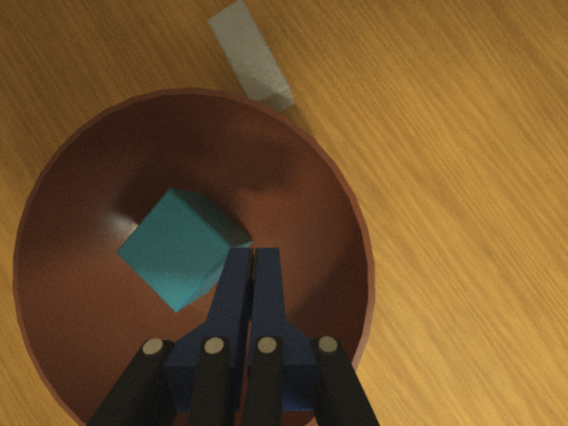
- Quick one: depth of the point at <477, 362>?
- Approx. 18.8 centimeters
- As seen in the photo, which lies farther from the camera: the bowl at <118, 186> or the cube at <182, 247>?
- The bowl
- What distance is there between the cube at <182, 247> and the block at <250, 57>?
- Approx. 11.3 centimeters
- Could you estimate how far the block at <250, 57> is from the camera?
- Approx. 17.9 centimeters
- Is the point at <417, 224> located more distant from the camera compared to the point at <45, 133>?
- Nope
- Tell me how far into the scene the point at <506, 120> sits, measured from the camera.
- Approx. 18.7 centimeters
